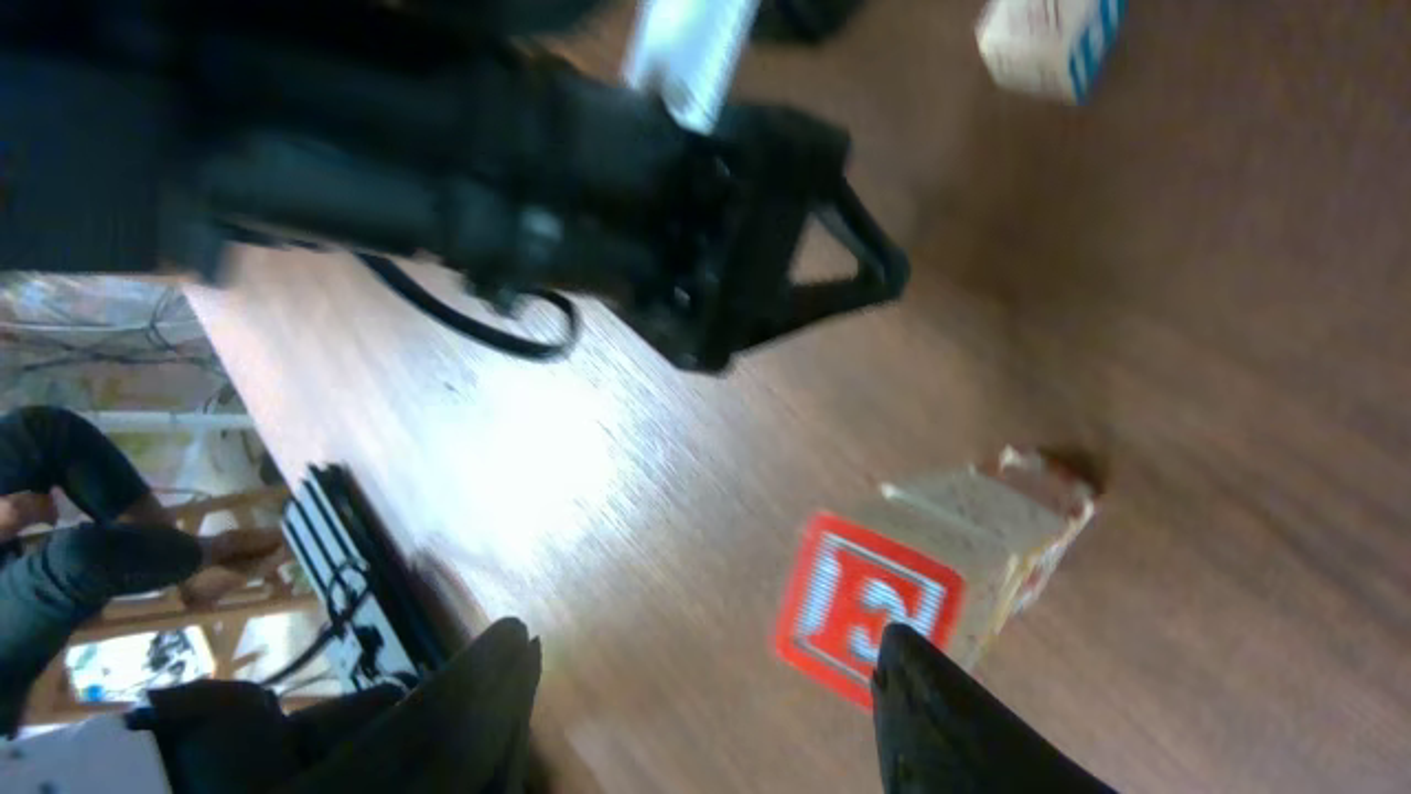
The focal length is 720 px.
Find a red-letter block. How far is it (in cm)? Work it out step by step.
Pixel: (865, 585)
Endpoints: (831, 687), (895, 543)
Span in the image = sqrt((895 - 831)**2 + (687 - 543)**2) = 158 px
Physical span ~ 2.8 cm
Depth = focal length * physical span / span in the image = 720 * 2.8 / 158 = 12.8 cm
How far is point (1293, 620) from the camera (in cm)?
20.5
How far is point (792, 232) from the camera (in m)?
0.17
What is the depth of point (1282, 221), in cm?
21.0
